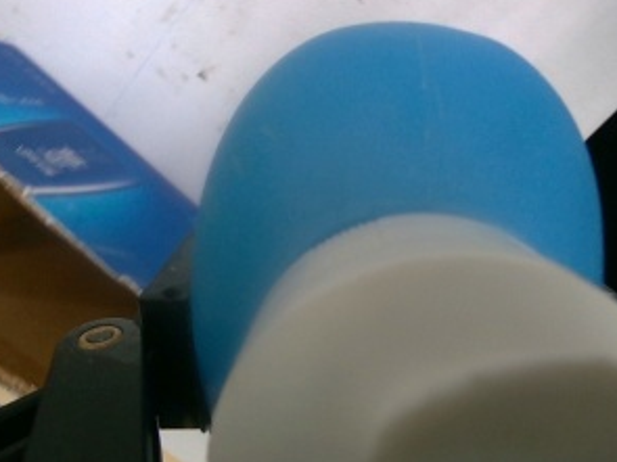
distance camera the spot at pixel x=172, y=358
Use a full sentence.

In this image, the depth of the spot at pixel x=172, y=358 is roughly 9.4 centimetres.

Is it the spot at pixel x=21, y=47 or the spot at pixel x=51, y=322 that's closer to the camera? Use a full sentence.

The nearer to the camera, of the spot at pixel x=21, y=47 and the spot at pixel x=51, y=322, is the spot at pixel x=51, y=322.

From the camera, how far is the spot at pixel x=95, y=128? Use a full sentence.

As far as I can tell, the spot at pixel x=95, y=128 is 34.6 centimetres from the camera.

Compare the depth of the spot at pixel x=97, y=245 and the spot at pixel x=160, y=159; which is closer to the camera? Use a full sentence.

Between the spot at pixel x=97, y=245 and the spot at pixel x=160, y=159, the one that comes first in depth is the spot at pixel x=97, y=245.

